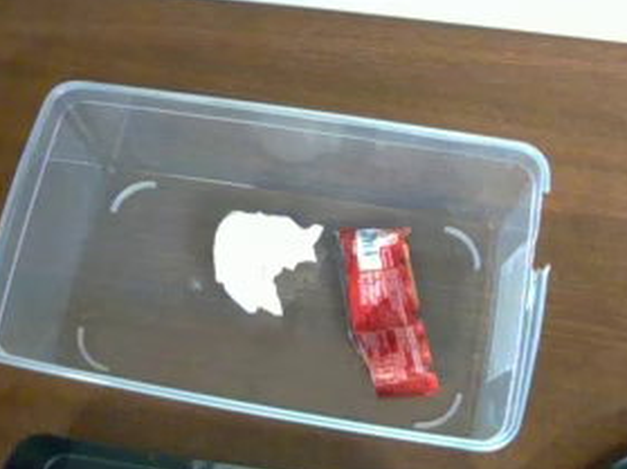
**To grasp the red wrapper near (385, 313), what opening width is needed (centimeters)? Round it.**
roughly 5cm

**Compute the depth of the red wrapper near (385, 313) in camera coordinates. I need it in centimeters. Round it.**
roughly 50cm

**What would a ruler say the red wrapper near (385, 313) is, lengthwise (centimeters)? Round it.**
roughly 12cm

